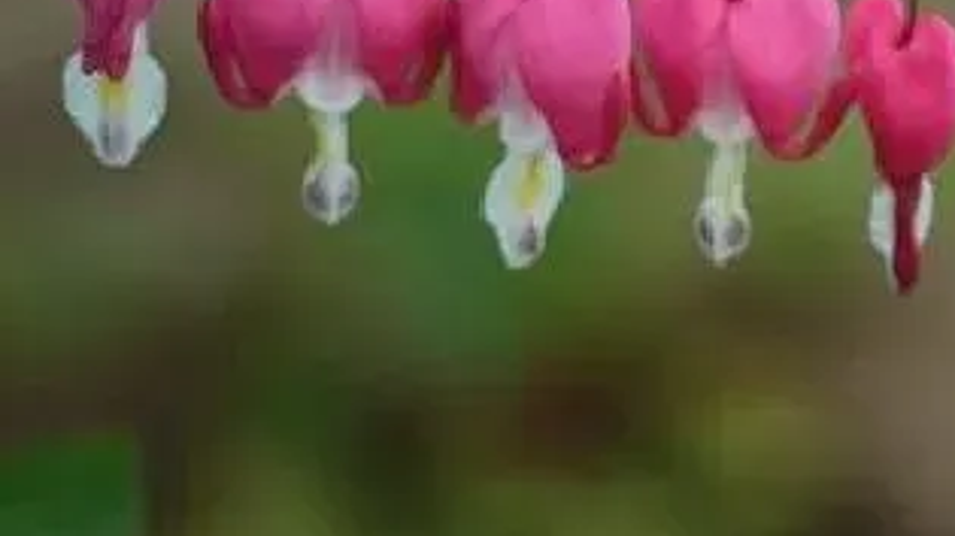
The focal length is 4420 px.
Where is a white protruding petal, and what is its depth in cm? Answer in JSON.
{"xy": [116, 104], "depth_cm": 40.5}
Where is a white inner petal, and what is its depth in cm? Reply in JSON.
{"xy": [522, 195], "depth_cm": 41.9}
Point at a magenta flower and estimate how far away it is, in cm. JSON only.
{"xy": [538, 71], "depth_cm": 41.2}
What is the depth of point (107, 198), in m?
0.510
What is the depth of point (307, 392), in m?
0.511
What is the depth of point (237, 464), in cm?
51.0
